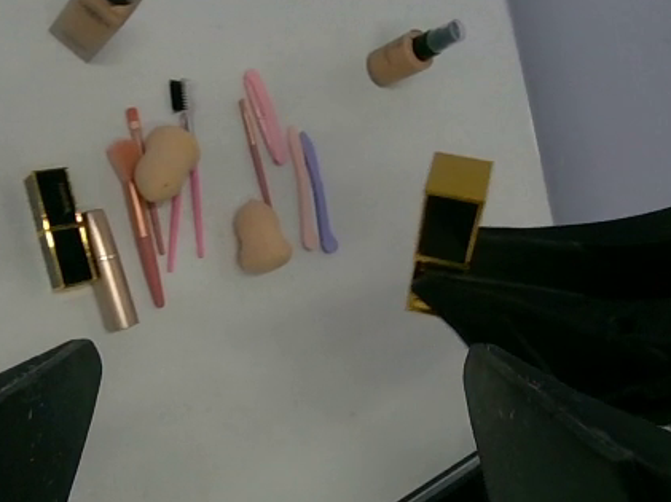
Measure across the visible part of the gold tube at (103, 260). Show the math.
Physical span ~ 7.9 cm
Edges: (89, 210), (124, 329)
Apparent span = sqrt((124 - 89)**2 + (329 - 210)**2) = 124 px
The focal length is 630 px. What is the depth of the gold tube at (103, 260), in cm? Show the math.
Distance from the camera = focal length * physical span / apparent span = 630 * 7.9 / 124 = 40.1 cm
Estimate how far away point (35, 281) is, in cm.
38.8
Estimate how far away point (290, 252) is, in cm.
47.1
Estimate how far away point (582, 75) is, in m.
0.745
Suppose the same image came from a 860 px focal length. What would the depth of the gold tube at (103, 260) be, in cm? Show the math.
Distance from the camera = focal length * physical span / apparent span = 860 * 7.9 / 124 = 54.8 cm
